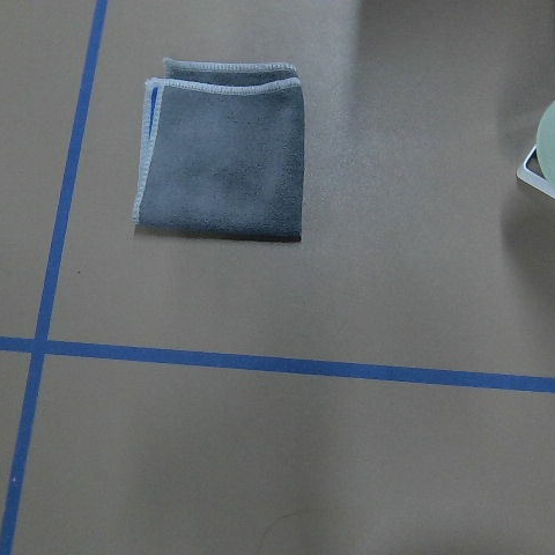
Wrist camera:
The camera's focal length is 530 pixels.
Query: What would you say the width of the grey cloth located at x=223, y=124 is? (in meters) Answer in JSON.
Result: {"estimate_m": 0.127}
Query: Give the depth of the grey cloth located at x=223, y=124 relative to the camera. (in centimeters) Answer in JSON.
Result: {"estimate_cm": 40.6}
